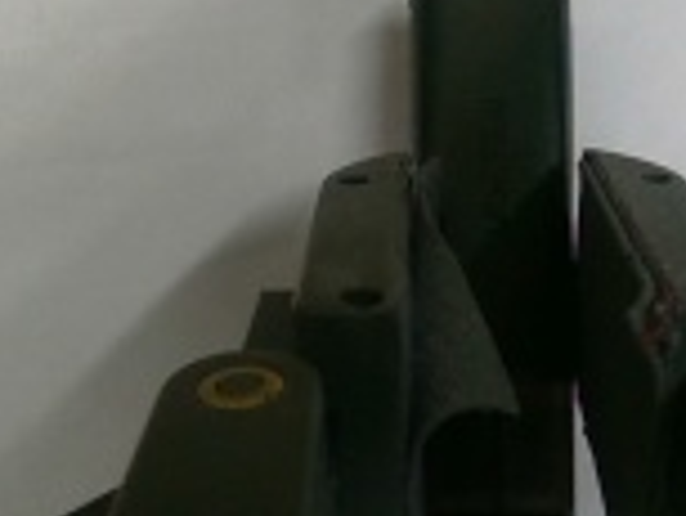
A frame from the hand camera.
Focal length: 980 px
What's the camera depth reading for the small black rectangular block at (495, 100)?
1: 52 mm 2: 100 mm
2
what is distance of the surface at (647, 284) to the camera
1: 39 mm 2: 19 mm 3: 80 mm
3
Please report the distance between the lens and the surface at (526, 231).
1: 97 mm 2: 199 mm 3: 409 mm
1
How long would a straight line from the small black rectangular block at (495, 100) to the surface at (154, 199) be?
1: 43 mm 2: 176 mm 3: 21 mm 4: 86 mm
1
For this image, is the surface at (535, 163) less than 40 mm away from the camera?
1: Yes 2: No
2
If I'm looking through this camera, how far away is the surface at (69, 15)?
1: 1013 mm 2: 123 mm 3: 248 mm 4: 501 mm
2
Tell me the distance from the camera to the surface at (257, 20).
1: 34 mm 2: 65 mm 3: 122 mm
3
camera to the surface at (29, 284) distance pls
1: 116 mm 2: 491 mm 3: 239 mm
1
